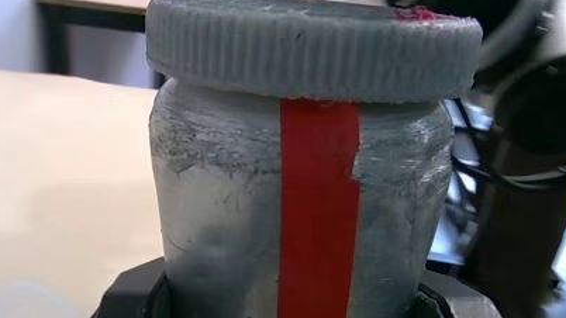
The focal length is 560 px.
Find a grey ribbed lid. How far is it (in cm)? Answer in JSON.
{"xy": [280, 47], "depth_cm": 6.3}
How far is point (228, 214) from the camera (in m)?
0.070
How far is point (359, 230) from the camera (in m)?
0.069
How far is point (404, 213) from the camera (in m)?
0.070
